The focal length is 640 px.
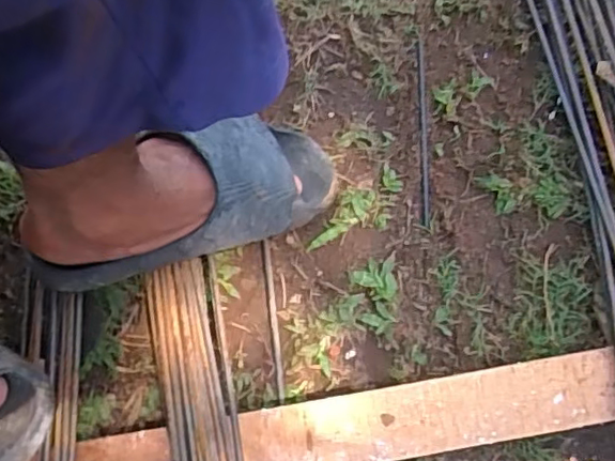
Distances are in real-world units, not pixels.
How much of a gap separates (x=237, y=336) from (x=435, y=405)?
0.580ft

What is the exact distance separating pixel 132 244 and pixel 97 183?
0.088 metres

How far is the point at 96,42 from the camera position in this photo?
0.226 m

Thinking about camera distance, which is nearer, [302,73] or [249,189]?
[249,189]

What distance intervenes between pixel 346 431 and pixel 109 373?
215mm

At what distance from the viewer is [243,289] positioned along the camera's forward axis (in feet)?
1.882

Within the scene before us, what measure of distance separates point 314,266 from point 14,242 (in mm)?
279

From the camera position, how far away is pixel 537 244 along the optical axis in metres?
0.568

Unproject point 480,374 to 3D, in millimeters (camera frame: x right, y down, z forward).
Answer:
(139, 116, 512)

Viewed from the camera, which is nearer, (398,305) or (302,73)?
(398,305)

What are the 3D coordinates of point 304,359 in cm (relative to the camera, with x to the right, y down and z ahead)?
(-0.3, 11.1, 55.1)

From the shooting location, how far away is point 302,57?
61.5cm

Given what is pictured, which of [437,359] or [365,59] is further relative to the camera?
[365,59]

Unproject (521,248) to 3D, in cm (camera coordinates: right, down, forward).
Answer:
(19.0, 1.6, 56.8)

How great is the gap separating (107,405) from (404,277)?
0.280m

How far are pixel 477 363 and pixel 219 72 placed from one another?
0.356 metres

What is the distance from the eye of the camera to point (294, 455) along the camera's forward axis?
0.501 metres

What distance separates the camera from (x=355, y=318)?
555 mm

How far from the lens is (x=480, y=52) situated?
61.0 cm

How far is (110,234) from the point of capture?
1.494 ft

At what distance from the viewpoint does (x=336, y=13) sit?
61.9 cm
